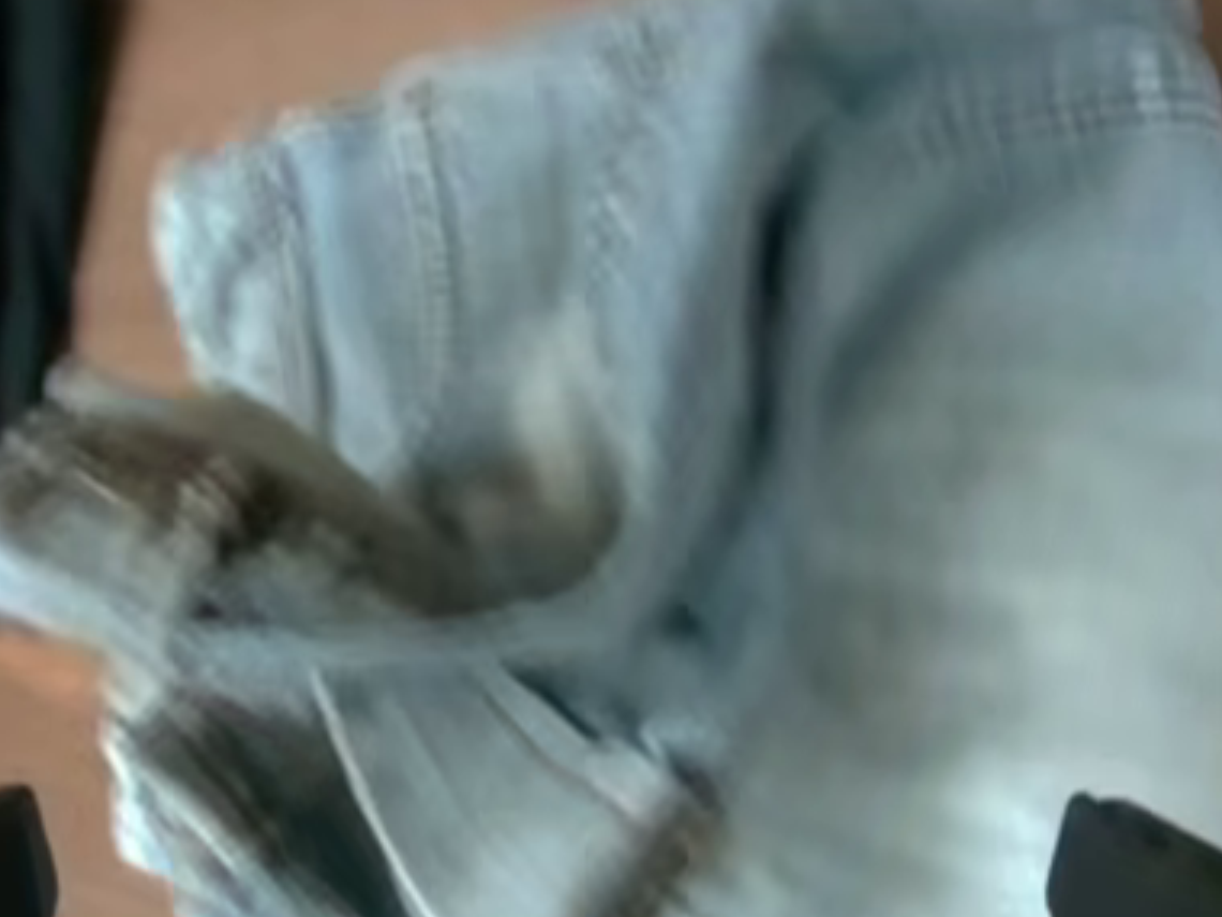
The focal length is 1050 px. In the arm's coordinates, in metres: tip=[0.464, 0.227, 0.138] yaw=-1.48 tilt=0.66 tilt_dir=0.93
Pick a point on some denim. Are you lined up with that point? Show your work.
Denim: at (738, 297)
Where the gripper would land, going straight down: (913, 629)
Gap right in the image: about -0.030 m
Gap up in the image: about 0.067 m
Image right, in the arm's axes = (cos(yaw), sin(yaw)) = (cos(-1.48), sin(-1.48)) = (0.091, -0.996)
Image up, in the arm's axes = (-sin(yaw), cos(yaw)) = (0.996, 0.091)
Move = gap right * image right + gap up * image up = -0.030 * (0.091, -0.996) + 0.067 * (0.996, 0.091) = (0.064, 0.036) m
Goal = tip + move = (0.464, 0.227) + (0.064, 0.036) = (0.528, 0.263) m
Length of the move = sqrt(0.064^2 + 0.036^2) = 0.073 m
Lined up (within 0.02 m)? 0.073 >= 0.02, so no
